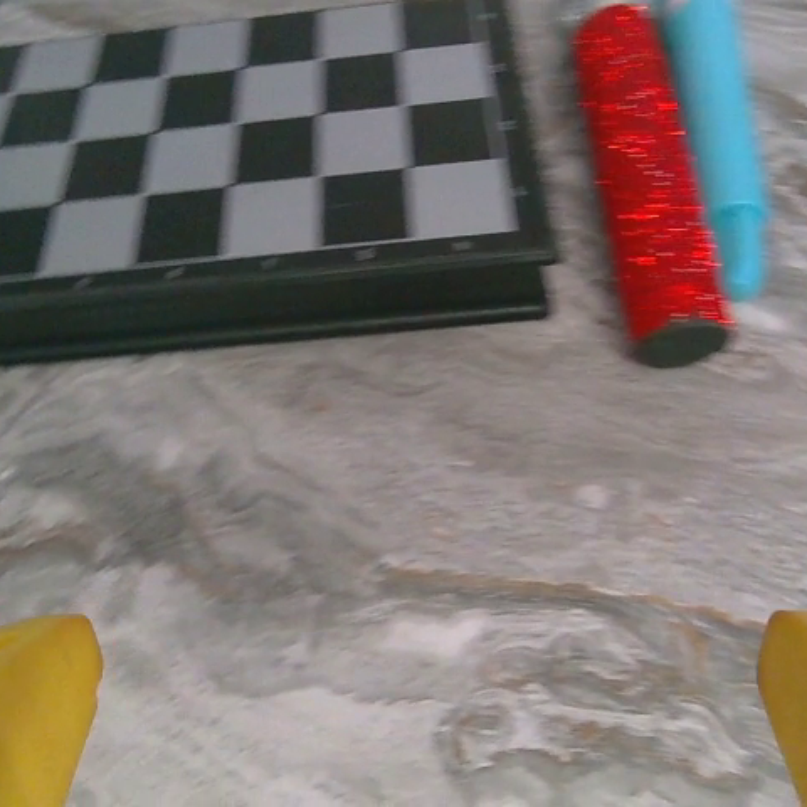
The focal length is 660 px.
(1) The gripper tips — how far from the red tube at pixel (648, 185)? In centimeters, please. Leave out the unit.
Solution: 25.3
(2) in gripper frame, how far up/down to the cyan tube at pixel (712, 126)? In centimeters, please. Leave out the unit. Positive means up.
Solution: 5.7
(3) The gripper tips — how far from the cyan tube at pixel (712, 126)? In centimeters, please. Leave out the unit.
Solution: 30.0
